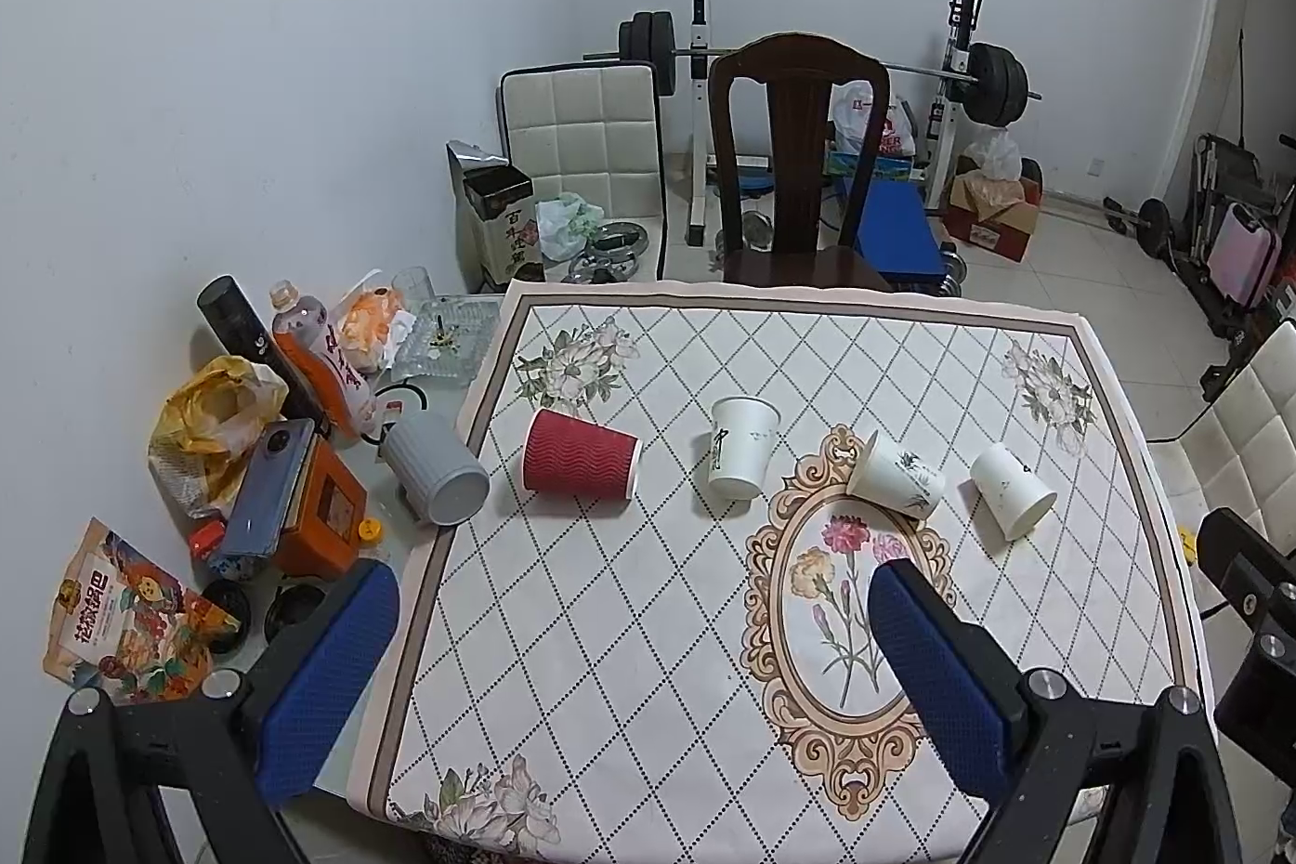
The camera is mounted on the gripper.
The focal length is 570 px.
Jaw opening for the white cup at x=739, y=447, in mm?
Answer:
62 mm
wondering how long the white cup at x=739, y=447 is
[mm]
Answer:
103 mm
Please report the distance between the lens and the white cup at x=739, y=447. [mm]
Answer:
550 mm
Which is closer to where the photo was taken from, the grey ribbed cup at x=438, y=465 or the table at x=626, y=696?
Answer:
the table
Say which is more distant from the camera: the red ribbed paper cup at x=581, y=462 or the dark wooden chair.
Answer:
the dark wooden chair
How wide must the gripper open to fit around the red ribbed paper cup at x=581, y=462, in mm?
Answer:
77 mm
